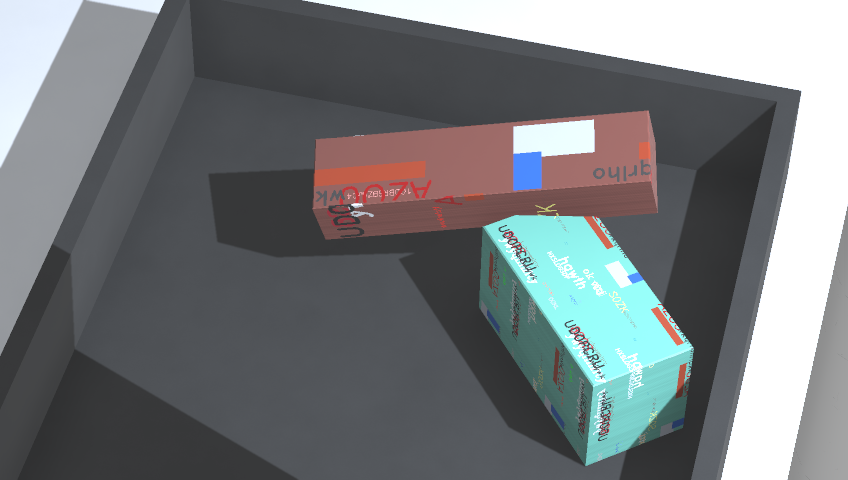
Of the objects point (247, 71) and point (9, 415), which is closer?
point (9, 415)

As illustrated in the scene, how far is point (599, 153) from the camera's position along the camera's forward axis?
1.551 m

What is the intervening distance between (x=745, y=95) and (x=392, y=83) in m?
0.226

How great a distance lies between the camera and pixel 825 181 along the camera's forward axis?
67.00 inches

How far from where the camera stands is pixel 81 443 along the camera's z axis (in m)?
1.547

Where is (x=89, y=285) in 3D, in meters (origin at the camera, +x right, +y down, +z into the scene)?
(-0.198, 0.027, 1.599)

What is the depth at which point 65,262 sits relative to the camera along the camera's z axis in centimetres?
154.4

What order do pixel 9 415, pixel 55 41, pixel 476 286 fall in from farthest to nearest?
pixel 55 41, pixel 476 286, pixel 9 415

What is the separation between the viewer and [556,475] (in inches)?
60.49

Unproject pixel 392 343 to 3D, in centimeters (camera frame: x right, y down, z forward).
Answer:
(-1.9, 6.1, 160.1)

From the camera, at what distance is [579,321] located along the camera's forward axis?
1.518 m

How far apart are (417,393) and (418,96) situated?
228 mm

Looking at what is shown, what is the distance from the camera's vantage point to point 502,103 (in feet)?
5.576

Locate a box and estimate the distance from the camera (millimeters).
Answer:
(485, 174), 1559 millimeters

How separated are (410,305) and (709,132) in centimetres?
22.0

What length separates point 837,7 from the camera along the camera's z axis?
181.1 cm

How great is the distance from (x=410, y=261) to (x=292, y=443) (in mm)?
157

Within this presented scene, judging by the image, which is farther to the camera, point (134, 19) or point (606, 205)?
point (134, 19)
